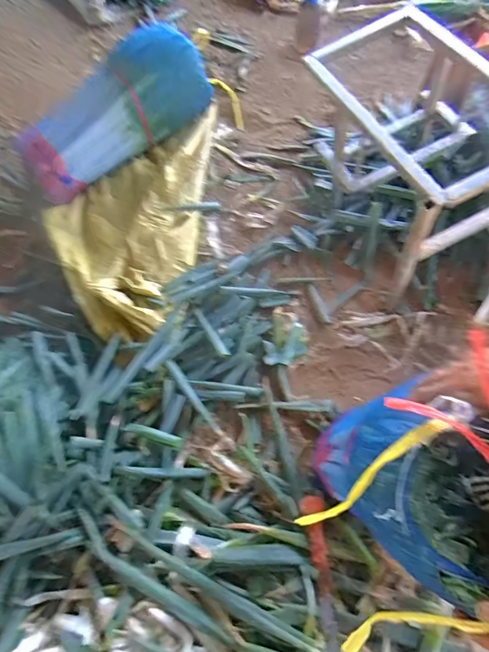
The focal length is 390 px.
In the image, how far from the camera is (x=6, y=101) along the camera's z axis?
1.521 meters

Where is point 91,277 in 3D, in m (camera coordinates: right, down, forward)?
(-0.474, -0.151, 1.197)

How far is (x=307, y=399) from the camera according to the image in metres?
1.107

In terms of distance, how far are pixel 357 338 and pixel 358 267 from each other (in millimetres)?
230

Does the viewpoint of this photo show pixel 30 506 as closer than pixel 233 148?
Yes

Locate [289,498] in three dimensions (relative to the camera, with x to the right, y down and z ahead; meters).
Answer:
(0.116, 0.443, 0.992)

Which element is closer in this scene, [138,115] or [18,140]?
[138,115]

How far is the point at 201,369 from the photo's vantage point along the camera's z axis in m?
1.112

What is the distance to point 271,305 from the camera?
1.201 metres

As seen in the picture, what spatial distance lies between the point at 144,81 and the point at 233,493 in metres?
1.247

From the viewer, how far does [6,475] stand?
0.943 meters

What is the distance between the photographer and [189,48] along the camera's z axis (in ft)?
3.900

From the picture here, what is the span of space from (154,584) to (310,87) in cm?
164.3

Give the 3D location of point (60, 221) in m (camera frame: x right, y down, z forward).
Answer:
(-0.611, -0.346, 1.281)

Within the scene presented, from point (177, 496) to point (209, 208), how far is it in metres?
0.902

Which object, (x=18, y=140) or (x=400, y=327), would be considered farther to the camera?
(x=18, y=140)

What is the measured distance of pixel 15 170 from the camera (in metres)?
1.390

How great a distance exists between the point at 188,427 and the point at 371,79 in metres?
1.387

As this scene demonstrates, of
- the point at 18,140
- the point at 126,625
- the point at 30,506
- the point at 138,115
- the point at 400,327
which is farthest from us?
the point at 18,140

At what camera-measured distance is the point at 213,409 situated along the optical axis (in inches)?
42.71

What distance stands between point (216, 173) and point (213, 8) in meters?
0.769

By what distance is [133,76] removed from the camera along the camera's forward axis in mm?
1197

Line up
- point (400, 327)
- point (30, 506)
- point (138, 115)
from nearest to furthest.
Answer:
point (30, 506) → point (400, 327) → point (138, 115)
